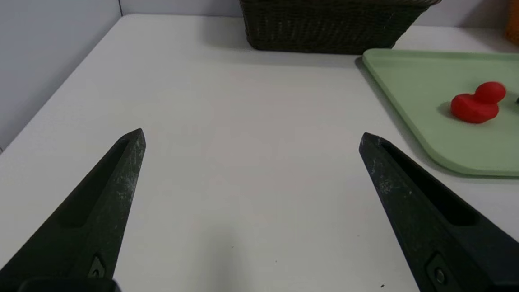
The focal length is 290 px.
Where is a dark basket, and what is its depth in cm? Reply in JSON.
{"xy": [334, 21], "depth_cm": 42.1}
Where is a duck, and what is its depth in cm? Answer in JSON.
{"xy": [477, 104], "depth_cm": 33.0}
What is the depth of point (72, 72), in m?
0.435
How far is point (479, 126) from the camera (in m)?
0.333
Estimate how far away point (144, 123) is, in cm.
32.5
